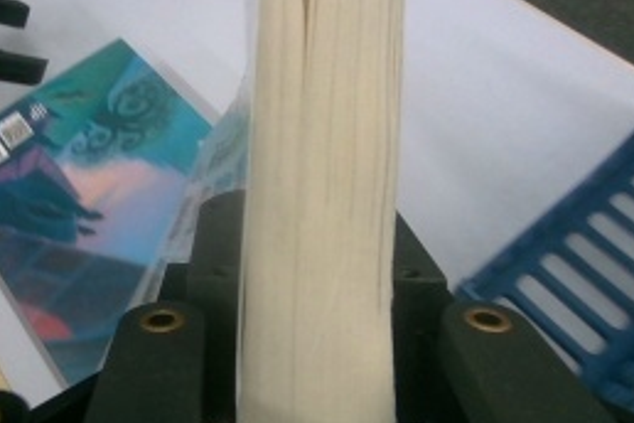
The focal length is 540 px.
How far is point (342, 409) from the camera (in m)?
0.070
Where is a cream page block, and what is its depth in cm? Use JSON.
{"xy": [325, 148], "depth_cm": 7.7}
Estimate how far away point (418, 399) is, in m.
0.080
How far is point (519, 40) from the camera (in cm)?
43.7
